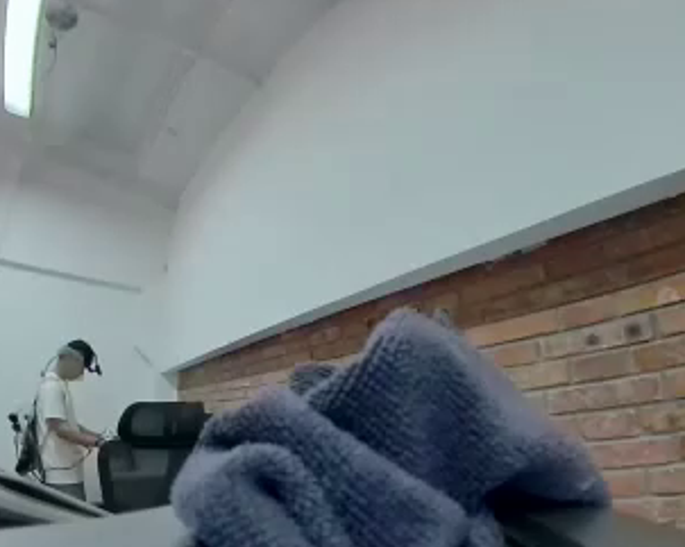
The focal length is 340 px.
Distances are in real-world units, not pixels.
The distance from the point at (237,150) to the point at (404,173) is 64.5 inches.
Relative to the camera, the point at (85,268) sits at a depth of 107.3 inches.
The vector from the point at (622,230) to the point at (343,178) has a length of 33.5 inches.
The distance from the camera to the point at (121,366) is 103.3 inches.
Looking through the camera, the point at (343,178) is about 45.6 inches away.
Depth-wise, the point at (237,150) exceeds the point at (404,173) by 50.5 inches.
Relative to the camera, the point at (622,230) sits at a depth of 22.8 inches.
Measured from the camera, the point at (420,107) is 37.2 inches away.
